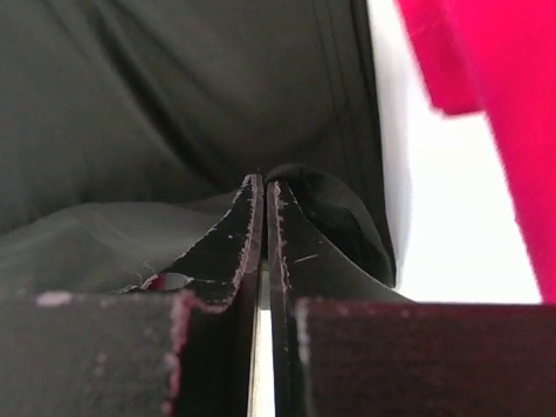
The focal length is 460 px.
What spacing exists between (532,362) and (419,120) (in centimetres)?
20.7

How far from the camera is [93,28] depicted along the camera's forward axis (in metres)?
0.28

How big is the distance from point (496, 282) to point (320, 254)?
175 mm

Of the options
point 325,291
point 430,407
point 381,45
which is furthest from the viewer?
point 381,45

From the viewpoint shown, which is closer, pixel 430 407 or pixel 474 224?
pixel 430 407

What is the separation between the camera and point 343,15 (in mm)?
228

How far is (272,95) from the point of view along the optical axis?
256 millimetres

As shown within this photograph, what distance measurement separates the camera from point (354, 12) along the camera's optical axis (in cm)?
22.7

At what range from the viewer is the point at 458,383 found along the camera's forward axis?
33 mm

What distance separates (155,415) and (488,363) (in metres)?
0.02

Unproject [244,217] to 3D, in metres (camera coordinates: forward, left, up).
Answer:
(0.111, 0.008, -0.002)

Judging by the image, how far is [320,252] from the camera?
9.0cm

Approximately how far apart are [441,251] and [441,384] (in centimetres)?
21.8

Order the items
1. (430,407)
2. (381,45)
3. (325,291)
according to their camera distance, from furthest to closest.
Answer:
(381,45)
(325,291)
(430,407)

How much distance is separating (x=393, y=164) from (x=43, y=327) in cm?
22.1

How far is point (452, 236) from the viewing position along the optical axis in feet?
0.77

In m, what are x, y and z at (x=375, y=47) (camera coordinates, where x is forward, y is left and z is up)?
(0.227, -0.050, 0.083)

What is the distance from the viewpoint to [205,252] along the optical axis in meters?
0.09

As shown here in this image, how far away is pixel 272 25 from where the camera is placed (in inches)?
9.56

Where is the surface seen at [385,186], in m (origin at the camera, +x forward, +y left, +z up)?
(0.244, -0.058, 0.013)

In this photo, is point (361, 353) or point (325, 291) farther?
point (325, 291)

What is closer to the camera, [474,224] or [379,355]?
[379,355]
